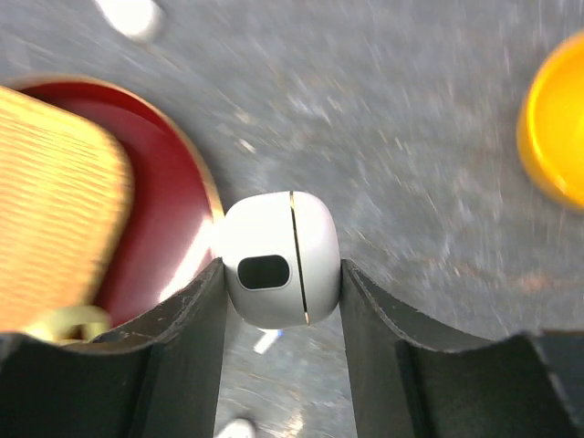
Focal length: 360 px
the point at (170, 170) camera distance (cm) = 28.7
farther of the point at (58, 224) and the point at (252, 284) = point at (58, 224)
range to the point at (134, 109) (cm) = 28.7
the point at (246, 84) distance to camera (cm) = 29.1
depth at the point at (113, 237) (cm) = 26.7
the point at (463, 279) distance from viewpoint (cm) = 25.2
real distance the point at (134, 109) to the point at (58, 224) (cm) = 11.0
